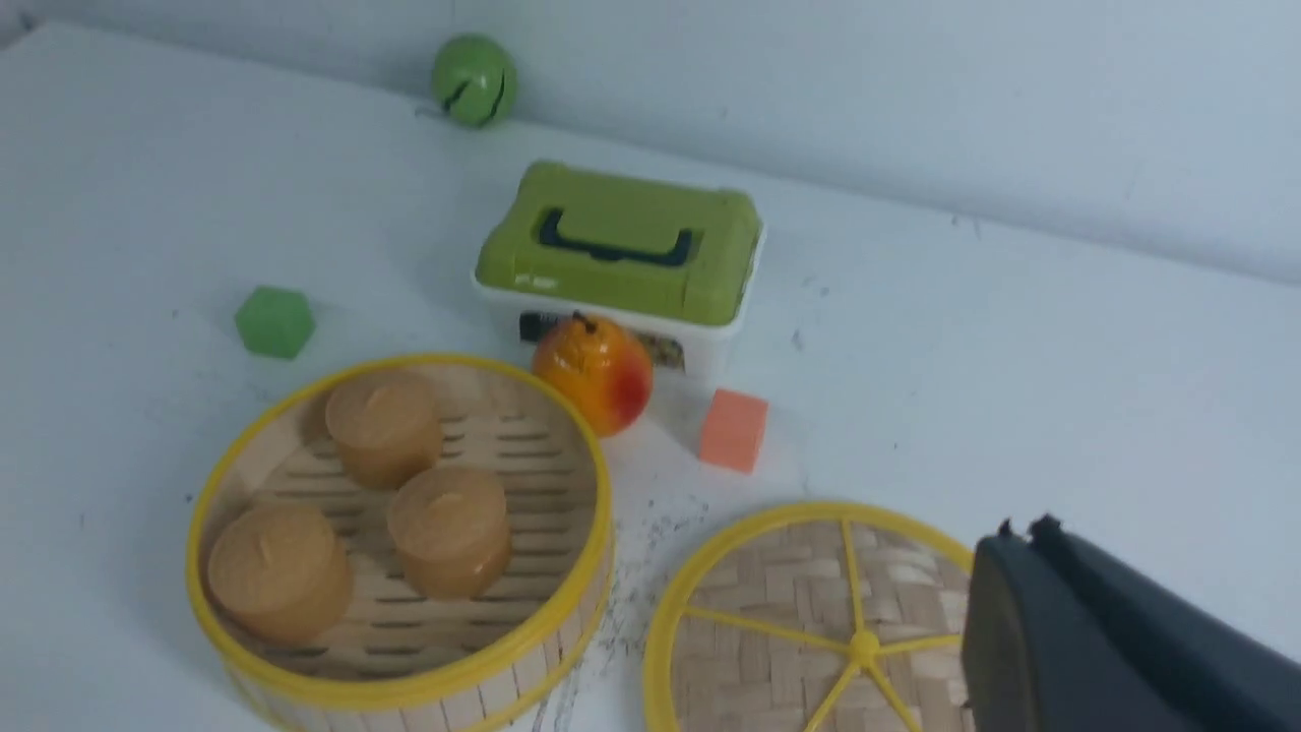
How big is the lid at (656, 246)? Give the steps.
Actual size ≈ 17.8 cm
Edge pixels: (504, 219), (751, 263)
Size in the image = √((751 - 504)² + (263 - 219)²) = 251 px
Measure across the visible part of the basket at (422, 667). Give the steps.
Actual size ≈ 22.1 cm
Edge pixels: (188, 542), (612, 542)
Size in the image = 612 - 188 = 424 px
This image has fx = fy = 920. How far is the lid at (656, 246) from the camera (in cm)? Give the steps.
Distance from the camera = focal length · actual size / size in the image = 920 · 17.8 / 251 = 65.2 cm
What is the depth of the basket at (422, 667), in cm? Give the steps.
Distance from the camera = focal length · actual size / size in the image = 920 · 22.1 / 424 = 48.0 cm
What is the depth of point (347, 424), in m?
0.537
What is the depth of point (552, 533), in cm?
53.9
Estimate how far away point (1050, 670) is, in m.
0.086
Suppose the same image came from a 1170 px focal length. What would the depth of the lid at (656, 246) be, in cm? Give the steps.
Distance from the camera = focal length · actual size / size in the image = 1170 · 17.8 / 251 = 83.0 cm
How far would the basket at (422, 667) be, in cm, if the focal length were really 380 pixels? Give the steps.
Distance from the camera = focal length · actual size / size in the image = 380 · 22.1 / 424 = 19.8 cm
